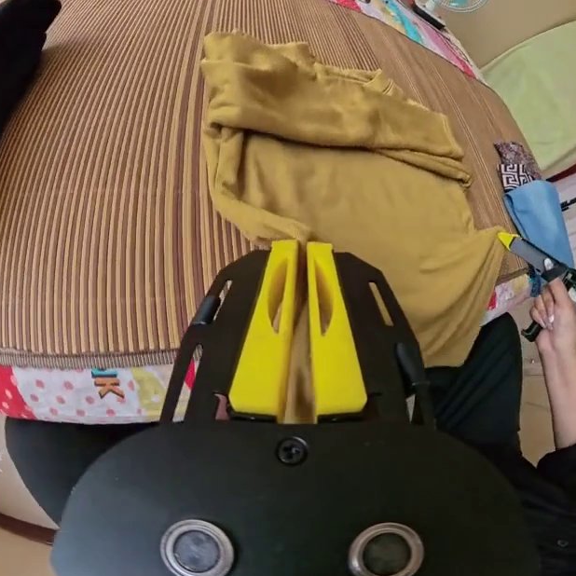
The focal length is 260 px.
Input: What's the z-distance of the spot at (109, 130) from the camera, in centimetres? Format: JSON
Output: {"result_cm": 23.4}
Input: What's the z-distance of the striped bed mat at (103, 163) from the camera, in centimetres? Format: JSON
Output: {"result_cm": 22.7}
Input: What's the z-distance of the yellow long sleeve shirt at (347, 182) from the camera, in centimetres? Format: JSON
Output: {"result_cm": 33.8}
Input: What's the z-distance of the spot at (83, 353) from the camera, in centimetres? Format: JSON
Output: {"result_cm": 19.5}
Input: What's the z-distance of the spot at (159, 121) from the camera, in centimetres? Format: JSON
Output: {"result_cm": 25.7}
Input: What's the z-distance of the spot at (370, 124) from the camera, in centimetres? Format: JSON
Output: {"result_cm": 35.4}
